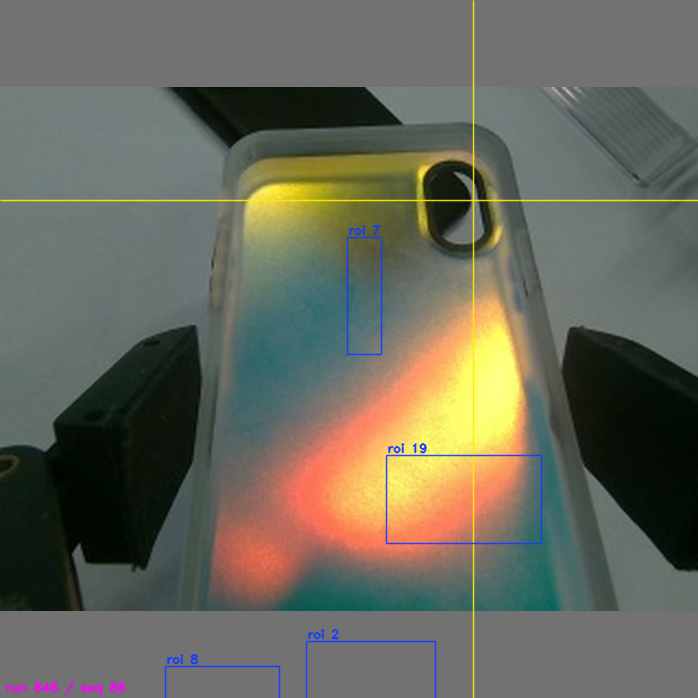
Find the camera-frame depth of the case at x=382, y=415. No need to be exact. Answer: The case at x=382, y=415 sits about 85 mm away.
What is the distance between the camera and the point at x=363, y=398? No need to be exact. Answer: About 86 mm.
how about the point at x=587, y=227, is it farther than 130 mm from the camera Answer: Yes.
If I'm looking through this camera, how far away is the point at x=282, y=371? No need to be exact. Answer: That's 89 mm.
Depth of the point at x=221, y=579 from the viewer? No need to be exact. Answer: Close to 77 mm.
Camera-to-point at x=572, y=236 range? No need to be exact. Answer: Somewhere near 248 mm.
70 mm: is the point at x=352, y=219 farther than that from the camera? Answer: Yes.
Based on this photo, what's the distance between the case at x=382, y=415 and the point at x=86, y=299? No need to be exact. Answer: Best guess: 113 mm.
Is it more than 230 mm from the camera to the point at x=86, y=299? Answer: No.
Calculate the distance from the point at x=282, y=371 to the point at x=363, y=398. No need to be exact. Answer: Best guess: 16 mm.
